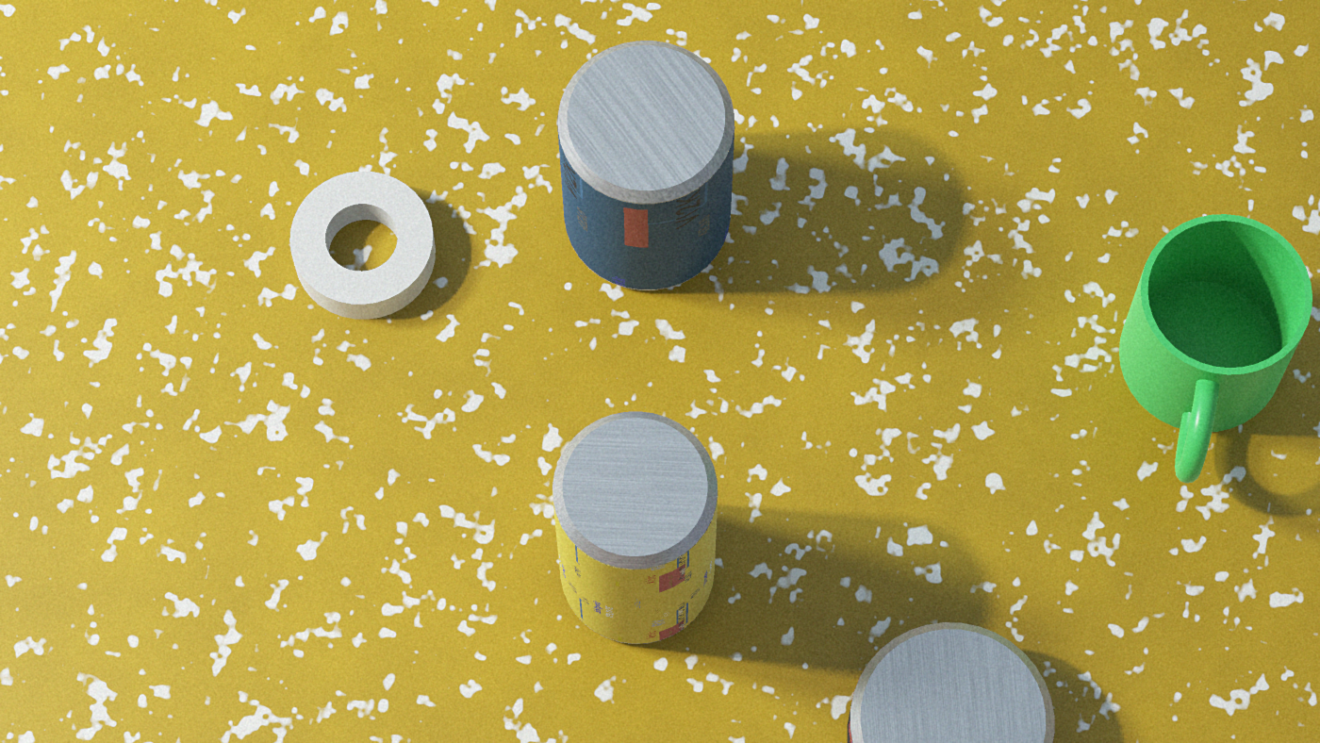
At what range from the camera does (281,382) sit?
1.572 m

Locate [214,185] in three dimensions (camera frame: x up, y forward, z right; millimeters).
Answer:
(83, 1603, -199)

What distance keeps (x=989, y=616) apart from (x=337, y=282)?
31.8cm

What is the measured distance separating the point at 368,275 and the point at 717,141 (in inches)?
7.04

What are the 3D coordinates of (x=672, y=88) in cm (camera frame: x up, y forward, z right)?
(11.8, 149.8, 0.5)

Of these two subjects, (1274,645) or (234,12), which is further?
(234,12)

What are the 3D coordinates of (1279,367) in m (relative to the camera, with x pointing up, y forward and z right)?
(0.002, 1.509, 0.261)

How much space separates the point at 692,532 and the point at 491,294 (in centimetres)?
20.9

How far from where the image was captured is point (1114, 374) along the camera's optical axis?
1.572 m

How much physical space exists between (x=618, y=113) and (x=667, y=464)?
6.27 inches

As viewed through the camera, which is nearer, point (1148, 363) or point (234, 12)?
point (1148, 363)

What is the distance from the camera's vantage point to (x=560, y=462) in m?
1.434

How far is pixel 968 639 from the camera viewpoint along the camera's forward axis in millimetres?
1496

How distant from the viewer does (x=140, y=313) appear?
1.583 meters

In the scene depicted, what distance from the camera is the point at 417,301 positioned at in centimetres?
158.4

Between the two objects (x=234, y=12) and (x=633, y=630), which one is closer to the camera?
(x=633, y=630)

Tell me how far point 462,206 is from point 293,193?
0.076m

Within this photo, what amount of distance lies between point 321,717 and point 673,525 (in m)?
0.198

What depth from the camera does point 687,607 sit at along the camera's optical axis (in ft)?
4.932

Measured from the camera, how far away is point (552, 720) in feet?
4.990

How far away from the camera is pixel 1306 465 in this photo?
1.558 meters
